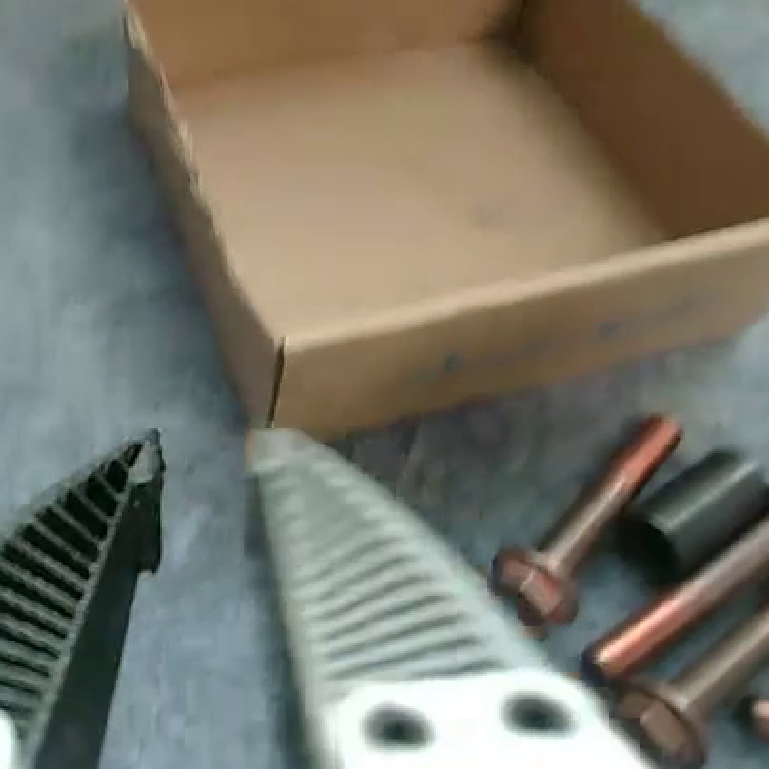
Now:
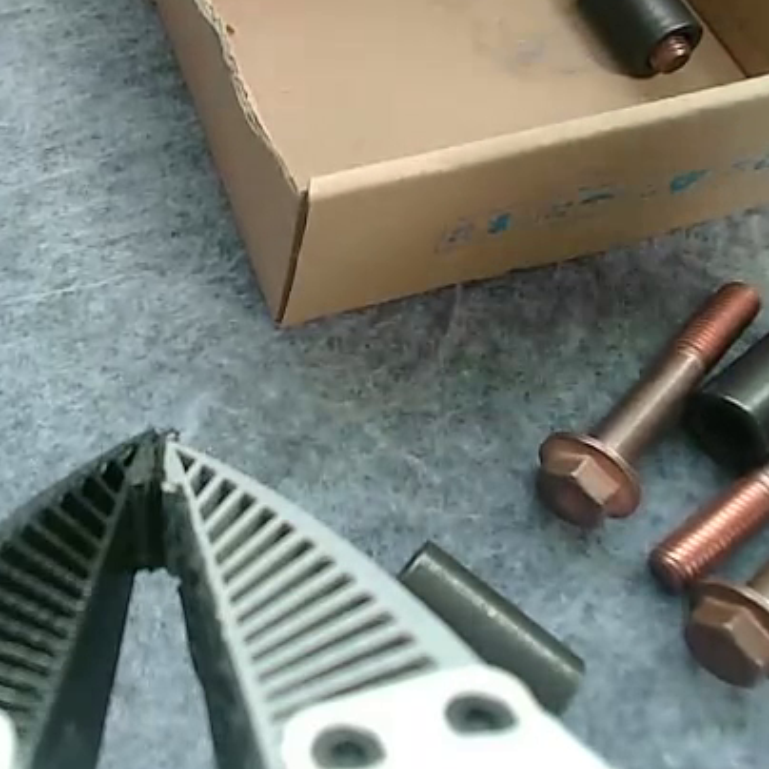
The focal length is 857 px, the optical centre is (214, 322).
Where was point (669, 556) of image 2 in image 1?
[605, 660]
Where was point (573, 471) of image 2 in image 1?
[520, 586]
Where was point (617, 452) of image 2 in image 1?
[557, 568]
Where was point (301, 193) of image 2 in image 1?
[277, 347]
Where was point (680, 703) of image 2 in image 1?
out of view
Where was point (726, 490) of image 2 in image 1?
[650, 601]
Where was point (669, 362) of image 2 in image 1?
[602, 486]
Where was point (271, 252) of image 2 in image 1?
[253, 387]
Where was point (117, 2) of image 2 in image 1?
[123, 168]
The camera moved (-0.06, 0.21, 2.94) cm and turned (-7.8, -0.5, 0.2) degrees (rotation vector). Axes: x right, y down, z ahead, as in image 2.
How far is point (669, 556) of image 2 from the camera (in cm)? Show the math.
In image 1: (605, 660)
Lens distortion: small
Without the rotation = (605, 660) rotated by (7.8, 0.5, -0.2) degrees = (598, 531)
Parallax in x = 598 - 669 = -71 px
Pixels from centre = 598 - 214 = 384 px
Depth = (focal length * move right - pixels from centre * move ahead) / parallax = (857 * (-0.06) - 384 * 2.94) / (-71) = (-51.42 - 1128.96) / (-71) = -1180.38 / (-71) = 16.6 cm
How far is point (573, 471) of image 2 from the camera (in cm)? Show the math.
In image 1: (520, 586)
Lens distortion: small
Without the rotation = (520, 586) rotated by (7.8, 0.5, -0.2) degrees = (519, 462)
Parallax in x = 519 - 573 = -54 px
Pixels from centre = 519 - 214 = 305 px
Depth = (focal length * move right - pixels from centre * move ahead) / parallax = (857 * (-0.06) - 305 * 2.94) / (-54) = (-51.42 - 896.7) / (-54) = -948.12 / (-54) = 17.6 cm
